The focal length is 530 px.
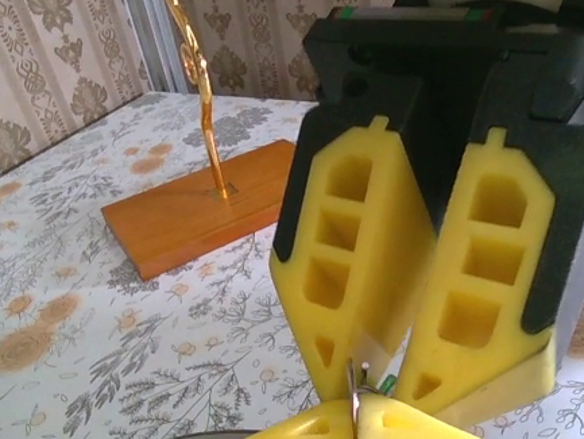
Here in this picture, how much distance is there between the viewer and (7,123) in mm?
690

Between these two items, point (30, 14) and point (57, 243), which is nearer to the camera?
point (57, 243)

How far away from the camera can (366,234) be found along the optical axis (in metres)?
0.111

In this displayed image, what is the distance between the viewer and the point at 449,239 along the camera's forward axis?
10.0 centimetres

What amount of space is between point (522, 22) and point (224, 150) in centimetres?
55.0

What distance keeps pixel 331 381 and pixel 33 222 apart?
537mm

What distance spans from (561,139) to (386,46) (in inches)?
1.87

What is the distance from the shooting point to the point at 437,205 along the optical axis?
0.140 m

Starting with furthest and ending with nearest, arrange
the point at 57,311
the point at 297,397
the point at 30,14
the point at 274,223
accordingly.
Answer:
the point at 30,14
the point at 274,223
the point at 57,311
the point at 297,397

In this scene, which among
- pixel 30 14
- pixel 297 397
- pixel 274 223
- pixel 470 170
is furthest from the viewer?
pixel 30 14

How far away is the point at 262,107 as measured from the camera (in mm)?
745

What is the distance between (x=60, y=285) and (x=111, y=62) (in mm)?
460

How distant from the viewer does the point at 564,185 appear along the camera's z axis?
0.091m

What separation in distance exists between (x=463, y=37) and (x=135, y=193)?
52.0cm

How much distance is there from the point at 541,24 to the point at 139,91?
2.737ft

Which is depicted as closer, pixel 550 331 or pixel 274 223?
pixel 550 331

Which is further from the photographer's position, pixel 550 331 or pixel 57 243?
pixel 57 243

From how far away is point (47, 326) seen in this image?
426 millimetres

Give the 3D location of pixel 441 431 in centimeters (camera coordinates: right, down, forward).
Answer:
(2.2, 3.1, 7.4)

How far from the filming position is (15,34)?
0.684 metres

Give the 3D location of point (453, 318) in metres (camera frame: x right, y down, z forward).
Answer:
(0.032, 0.020, 0.101)

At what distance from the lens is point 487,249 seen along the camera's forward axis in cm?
9.8

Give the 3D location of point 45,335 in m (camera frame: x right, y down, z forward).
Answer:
(-0.187, 0.089, 0.418)
